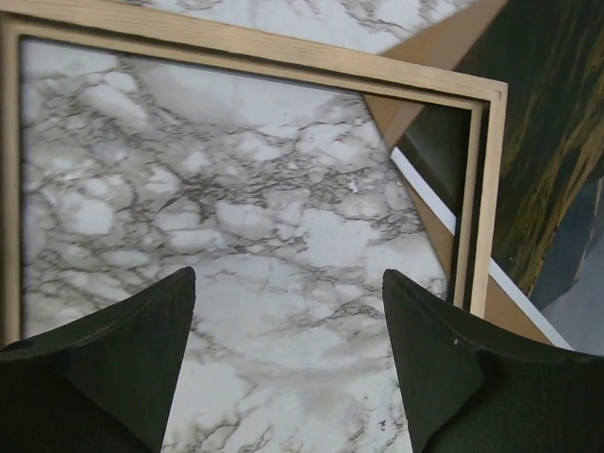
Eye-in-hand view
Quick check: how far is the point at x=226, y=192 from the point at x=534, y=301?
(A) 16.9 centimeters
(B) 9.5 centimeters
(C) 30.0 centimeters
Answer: C
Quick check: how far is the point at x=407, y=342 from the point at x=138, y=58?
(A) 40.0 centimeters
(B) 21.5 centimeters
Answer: B
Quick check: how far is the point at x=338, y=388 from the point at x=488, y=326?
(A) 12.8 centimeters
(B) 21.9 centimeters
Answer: B
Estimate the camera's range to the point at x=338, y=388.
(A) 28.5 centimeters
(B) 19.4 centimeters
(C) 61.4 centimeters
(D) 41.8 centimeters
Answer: A
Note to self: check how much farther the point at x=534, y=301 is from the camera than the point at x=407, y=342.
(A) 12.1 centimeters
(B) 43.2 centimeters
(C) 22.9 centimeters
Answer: C
